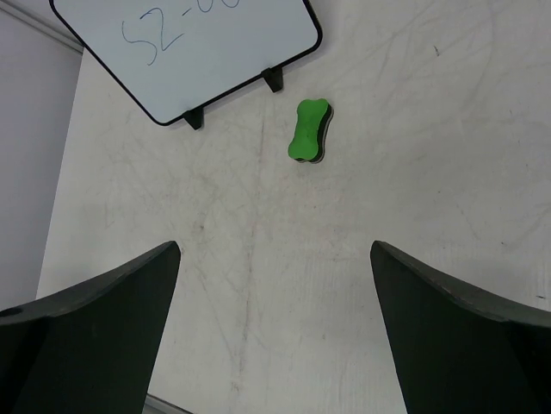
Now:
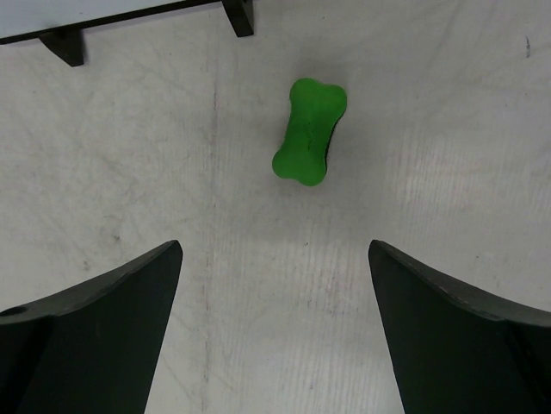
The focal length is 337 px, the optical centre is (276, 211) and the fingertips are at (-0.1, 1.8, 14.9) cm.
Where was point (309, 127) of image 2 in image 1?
[307, 124]
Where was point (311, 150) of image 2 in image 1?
[309, 137]
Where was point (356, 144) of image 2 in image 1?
[341, 133]
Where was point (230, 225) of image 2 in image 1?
[267, 204]
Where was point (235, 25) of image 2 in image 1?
[270, 85]
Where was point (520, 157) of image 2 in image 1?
[451, 112]
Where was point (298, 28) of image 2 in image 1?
[305, 81]
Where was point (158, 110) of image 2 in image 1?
[233, 143]
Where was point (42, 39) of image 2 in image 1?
[184, 117]
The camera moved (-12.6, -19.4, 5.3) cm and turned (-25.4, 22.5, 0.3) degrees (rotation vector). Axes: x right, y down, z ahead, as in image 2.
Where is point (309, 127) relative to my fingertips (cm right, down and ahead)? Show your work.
In image 1: (307, 124)
Lens distortion: small
Without the rotation = (307, 124) rotated by (25.4, -22.5, -0.3) degrees = (158, -83)
Disparity in y = -83 - 127 = -210 px
Pixels from centre = -83 - 211 = -294 px
Depth = (focal length * move down - pixels from centre * move ahead) / disparity = (337 * (-19.4) - (-294) * 5.3) / (-210) = (-6537.8 - (-1558.2)) / (-210) = -4979.6 / (-210) = 23.7 cm
Right of the camera = (x - centre x) * depth / focal length = (309 - 276) * 23.7 / 337 = 2.3 cm
Down from the camera = (y - centre y) * depth / focal length = (127 - 211) * 23.7 / 337 = -5.9 cm
From the fingertips = (right, down, depth) - fingertips = (2.3, -5.9, 23.7) - (-0.1, 1.8, 14.9) = (2.4, -7.7, 8.8) cm
Between the fingers? no
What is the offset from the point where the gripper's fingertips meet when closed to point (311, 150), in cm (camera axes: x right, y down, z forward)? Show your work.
In image 1: (309, 137)
Lens distortion: small
Without the rotation = (309, 137) rotated by (25.4, -22.5, -0.3) degrees = (161, -61)
Disparity in y = -61 - 150 = -211 px
Pixels from centre = -61 - 211 = -272 px
Depth = (focal length * move down - pixels from centre * move ahead) / disparity = (337 * (-19.4) - (-272) * 5.3) / (-211) = (-6537.8 - (-1441.6)) / (-211) = -5096.2 / (-211) = 24.2 cm
Right of the camera = (x - centre x) * depth / focal length = (311 - 276) * 24.2 / 337 = 2.5 cm
Down from the camera = (y - centre y) * depth / focal length = (150 - 211) * 24.2 / 337 = -4.4 cm
From the fingertips = (right, down, depth) - fingertips = (2.5, -4.4, 24.2) - (-0.1, 1.8, 14.9) = (2.6, -6.2, 9.3) cm
Between the fingers? no
